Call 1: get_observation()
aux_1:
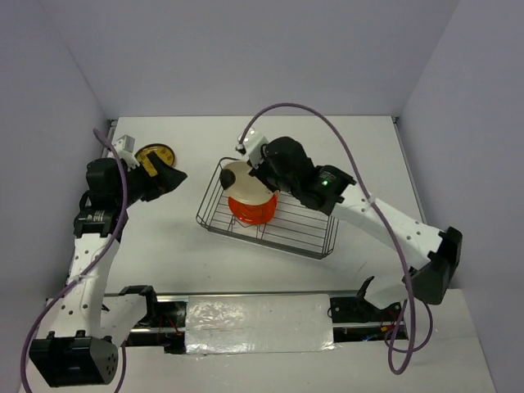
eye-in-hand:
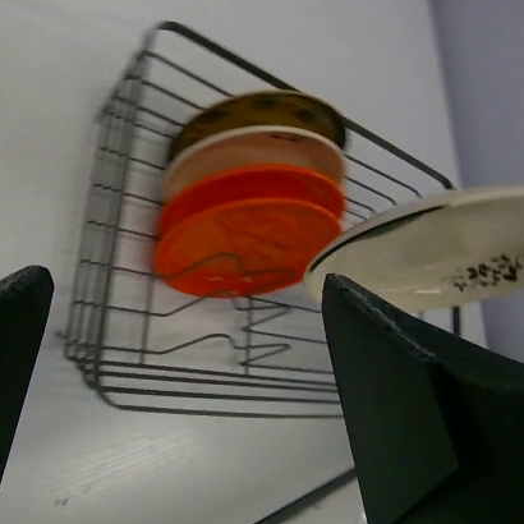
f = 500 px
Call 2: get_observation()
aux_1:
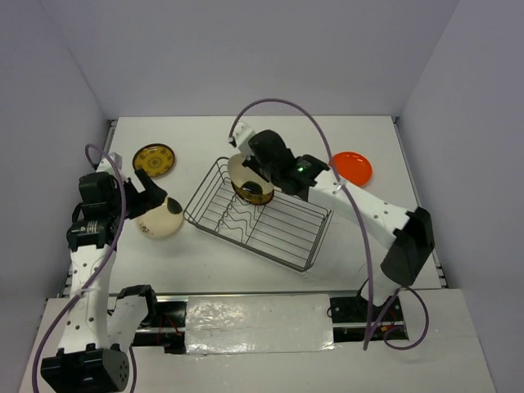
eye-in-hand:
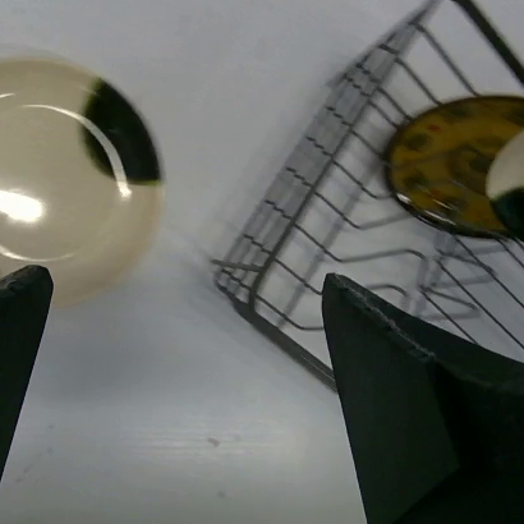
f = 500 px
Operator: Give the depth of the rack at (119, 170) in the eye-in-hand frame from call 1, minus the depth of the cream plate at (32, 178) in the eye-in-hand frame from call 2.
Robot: 0.107 metres.
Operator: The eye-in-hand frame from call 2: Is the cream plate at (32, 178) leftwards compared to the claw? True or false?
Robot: True.
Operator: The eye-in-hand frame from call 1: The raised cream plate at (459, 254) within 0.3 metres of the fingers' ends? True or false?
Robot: True.
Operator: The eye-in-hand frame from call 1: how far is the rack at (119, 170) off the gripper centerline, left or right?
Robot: 0.066 metres to the left.
